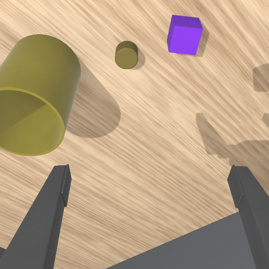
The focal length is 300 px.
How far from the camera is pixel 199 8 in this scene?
0.330 m

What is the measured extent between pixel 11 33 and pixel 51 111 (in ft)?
0.339

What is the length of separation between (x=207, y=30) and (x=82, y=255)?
1.993 ft

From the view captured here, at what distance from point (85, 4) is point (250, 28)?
190 millimetres

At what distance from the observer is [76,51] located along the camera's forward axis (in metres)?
0.364

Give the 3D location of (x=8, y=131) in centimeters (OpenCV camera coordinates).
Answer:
(-14.5, -0.4, 33.5)

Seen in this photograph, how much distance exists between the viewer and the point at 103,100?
0.413 m

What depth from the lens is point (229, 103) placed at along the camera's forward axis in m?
0.416

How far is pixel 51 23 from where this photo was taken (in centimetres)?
34.1

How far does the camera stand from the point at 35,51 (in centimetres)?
31.8

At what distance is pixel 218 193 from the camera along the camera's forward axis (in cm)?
55.3

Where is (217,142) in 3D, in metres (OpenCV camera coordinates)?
(0.129, 0.013, 0.466)

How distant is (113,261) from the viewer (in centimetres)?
74.9

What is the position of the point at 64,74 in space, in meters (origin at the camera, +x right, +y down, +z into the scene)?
(-0.077, -0.066, 0.323)

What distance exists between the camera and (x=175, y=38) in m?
0.321
